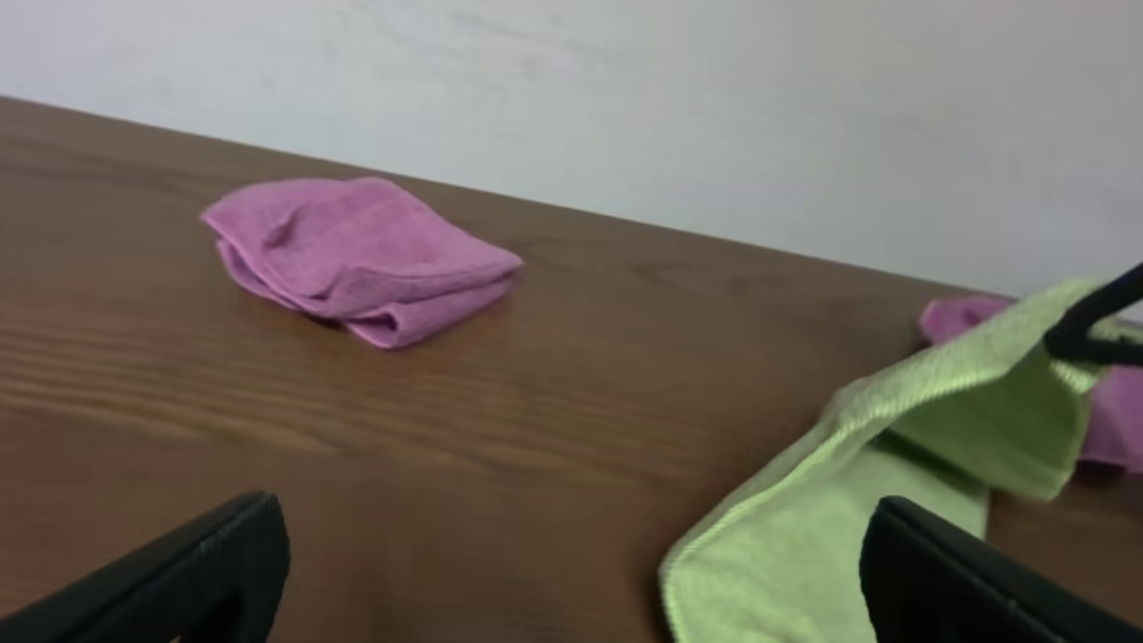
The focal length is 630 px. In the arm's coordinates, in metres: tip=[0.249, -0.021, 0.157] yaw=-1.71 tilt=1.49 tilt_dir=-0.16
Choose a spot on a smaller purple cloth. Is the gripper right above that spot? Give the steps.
Smaller purple cloth: pixel (422, 272)
Where the gripper would land: below the picture
Gap right in the picture ≈ -0.063 m
Gap up in the picture ≈ 0.288 m
Picture right, in the arm's axes = (cos(yaw), sin(yaw)) = (cos(-1.71), sin(-1.71)) = (-0.139, -0.990)
Picture up, in the arm's axes = (-sin(yaw), cos(yaw)) = (0.990, -0.139)
Move = gap right × picture right + gap up × picture up = -0.063 × (-0.139, -0.990) + 0.288 × (0.990, -0.139) = (0.294, 0.022) m
Target = tip + move = (0.249, -0.021) + (0.294, 0.022) = (0.543, 0.001) m
Distance to move = √(0.294² + 0.022²) = 0.295 m
Lined up (within 0.02 m)? 0.295 ≥ 0.02, so no
